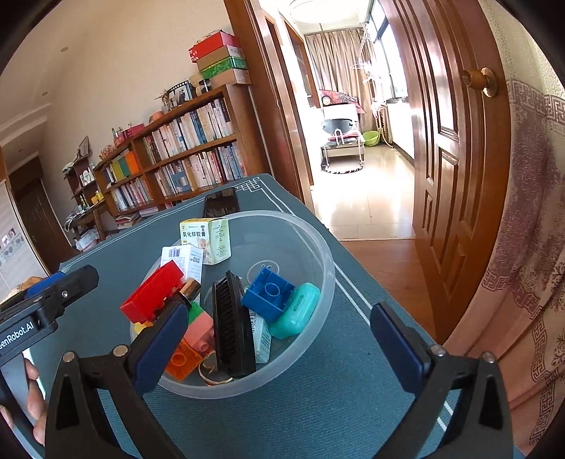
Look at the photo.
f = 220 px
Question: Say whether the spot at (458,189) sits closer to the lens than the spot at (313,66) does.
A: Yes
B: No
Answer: A: Yes

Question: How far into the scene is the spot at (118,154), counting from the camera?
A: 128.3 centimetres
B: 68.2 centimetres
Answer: A: 128.3 centimetres

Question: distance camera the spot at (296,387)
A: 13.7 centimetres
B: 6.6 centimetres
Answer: A: 13.7 centimetres

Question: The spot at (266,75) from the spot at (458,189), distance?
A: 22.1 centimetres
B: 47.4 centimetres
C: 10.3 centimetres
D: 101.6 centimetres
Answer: D: 101.6 centimetres

